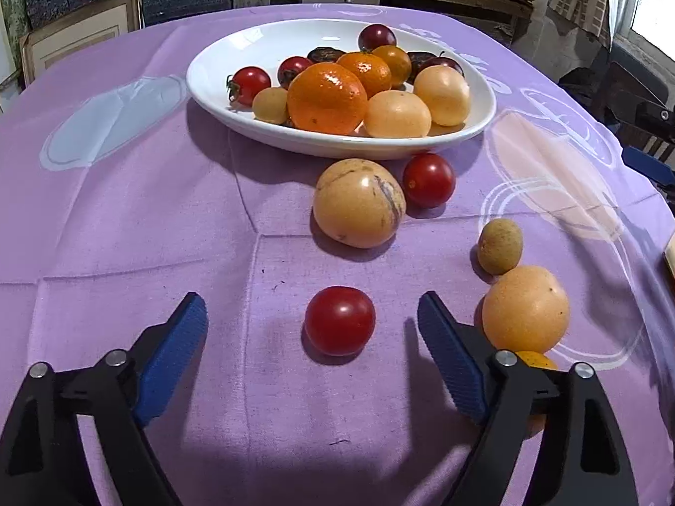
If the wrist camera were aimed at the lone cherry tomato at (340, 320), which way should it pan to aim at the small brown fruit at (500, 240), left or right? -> right
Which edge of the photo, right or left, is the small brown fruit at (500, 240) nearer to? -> right
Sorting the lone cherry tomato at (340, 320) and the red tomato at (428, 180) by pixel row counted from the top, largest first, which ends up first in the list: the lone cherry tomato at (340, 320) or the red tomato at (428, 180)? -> the lone cherry tomato
